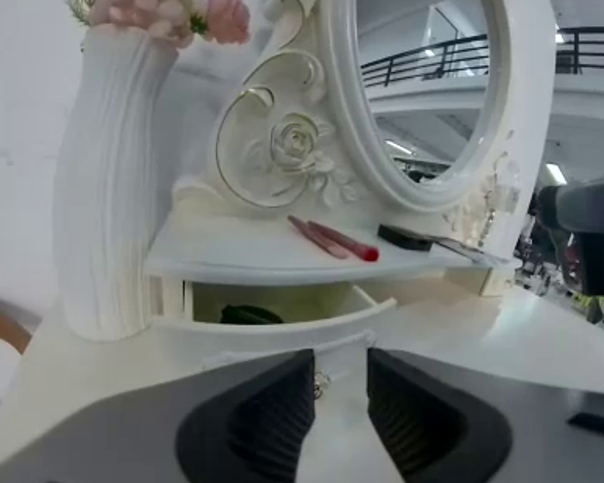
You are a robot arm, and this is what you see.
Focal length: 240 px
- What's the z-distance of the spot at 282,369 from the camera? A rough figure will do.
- 9 centimetres
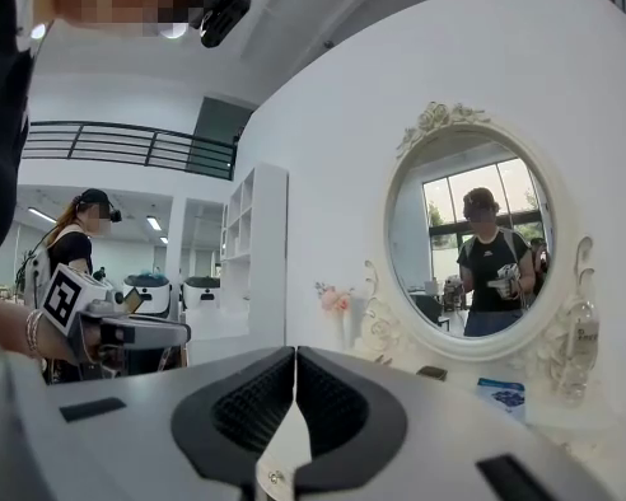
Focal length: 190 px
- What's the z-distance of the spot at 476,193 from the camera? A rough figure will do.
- 43 centimetres
